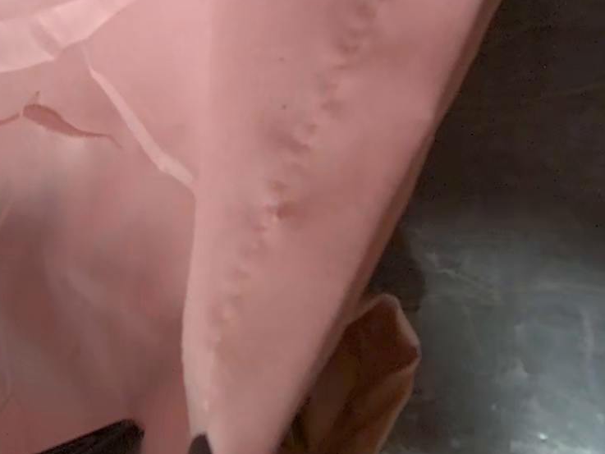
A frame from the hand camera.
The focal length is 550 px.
distance from camera to point 557,91 (millimetres) ... 146
farther-by point 565,181 vs point 235,419 (millimetres) ... 55
point 515,83 camera distance (millimetres) ... 150
sensor-to-point 105,208 distance (millimetres) ... 198
camera-nearest of point 416,253 and point 73,2 ... point 416,253
